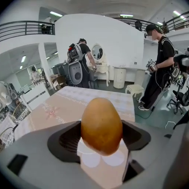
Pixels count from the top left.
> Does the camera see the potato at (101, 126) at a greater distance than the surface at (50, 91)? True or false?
False.
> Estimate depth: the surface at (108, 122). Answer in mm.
~59 millimeters.
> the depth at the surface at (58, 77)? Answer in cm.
~168.2 centimeters.
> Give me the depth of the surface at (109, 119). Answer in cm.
~6.2 centimeters.
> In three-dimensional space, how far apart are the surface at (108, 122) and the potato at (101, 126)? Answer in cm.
~0.9 centimeters.
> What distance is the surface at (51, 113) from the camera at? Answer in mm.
~315 millimeters.
